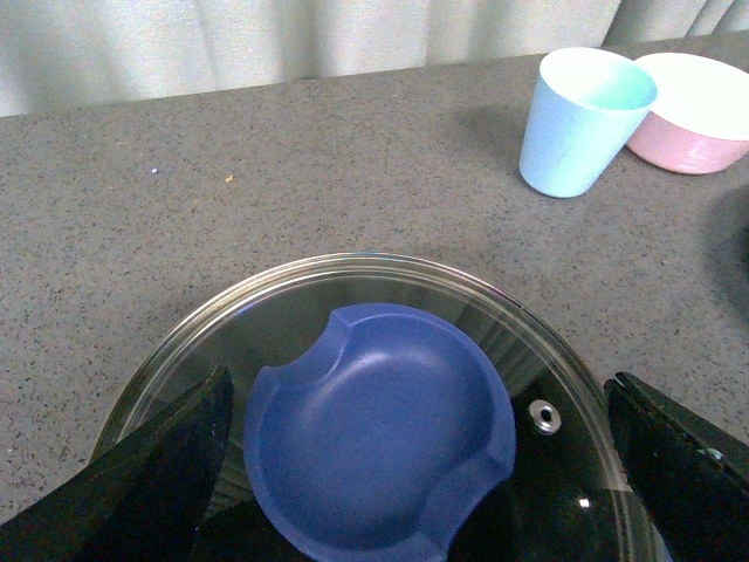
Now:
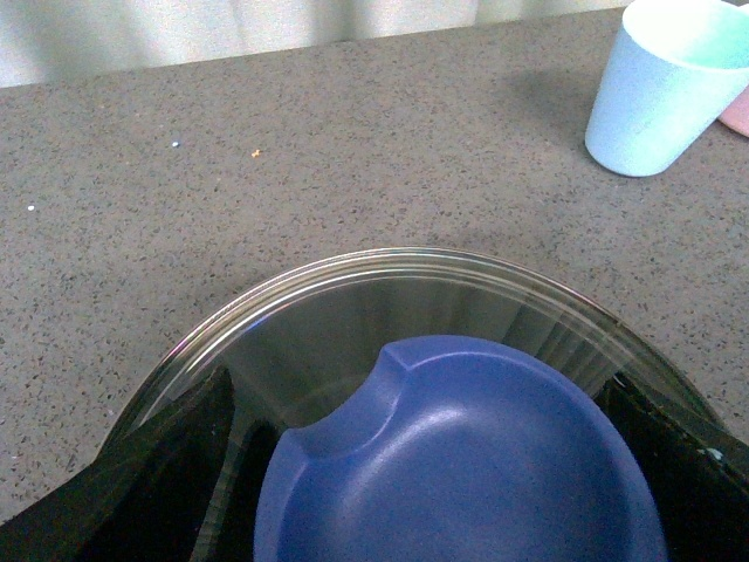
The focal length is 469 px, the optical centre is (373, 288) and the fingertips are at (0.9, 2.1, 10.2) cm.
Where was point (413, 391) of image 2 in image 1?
[355, 343]
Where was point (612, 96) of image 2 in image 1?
[537, 131]
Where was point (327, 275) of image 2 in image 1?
[293, 275]
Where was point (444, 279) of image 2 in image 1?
[393, 278]
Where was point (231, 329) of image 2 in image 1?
[210, 322]
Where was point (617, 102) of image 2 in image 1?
[541, 136]
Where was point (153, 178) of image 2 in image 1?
[135, 201]
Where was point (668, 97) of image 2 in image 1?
[580, 133]
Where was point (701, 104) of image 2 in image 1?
[607, 139]
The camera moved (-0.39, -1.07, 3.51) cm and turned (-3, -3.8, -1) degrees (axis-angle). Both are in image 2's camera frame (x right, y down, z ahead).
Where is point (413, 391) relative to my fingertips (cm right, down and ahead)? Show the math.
Same point in image 1: (355, 343)
Lens distortion: small
Without the rotation = (355, 343) rotated by (3, 3.8, 1) degrees = (385, 318)
Shift in y = 318 - 391 = -73 px
Pixels from centre = 318 - 288 = 30 px
Depth = (focal length × move down - pixels from centre × move ahead) / shift = (469 × (-1.07) - 30 × 3.51) / (-73) = (-501.83 - 105.3) / (-73) = -607.13 / (-73) = 8.3 cm
Right of the camera = (x - centre x) × depth / focal length = (413 - 373) × 8.3 / 469 = 0.7 cm
Down from the camera = (y - centre y) × depth / focal length = (391 - 288) × 8.3 / 469 = 1.8 cm
Offset = (right, down, depth) - fingertips = (0.7, 1.8, 8.3) - (0.9, 2.1, 10.2) = (-0.2, -0.3, -1.9) cm
Between the fingers? maybe
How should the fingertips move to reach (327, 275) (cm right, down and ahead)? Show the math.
Same point in image 1: (293, 275)
Lens distortion: small
Without the rotation = (293, 275) rotated by (3, 3.8, 1) degrees = (325, 249)
Shift in y = 249 - 275 = -26 px
Pixels from centre = 249 - 288 = -39 px
Depth = (focal length × move down - pixels from centre × move ahead) / shift = (469 × (-1.07) - (-39) × 3.51) / (-26) = (-501.83 - (-136.89)) / (-26) = -364.94 / (-26) = 14.0 cm
Right of the camera = (x - centre x) × depth / focal length = (327 - 373) × 14.0 / 469 = -1.4 cm
Down from the camera = (y - centre y) × depth / focal length = (275 - 288) × 14.0 / 469 = -0.4 cm
Offset = (right, down, depth) - fingertips = (-1.4, -0.4, 14.0) - (0.9, 2.1, 10.2) = (-2.3, -2.5, 3.8) cm
Between the fingers? no
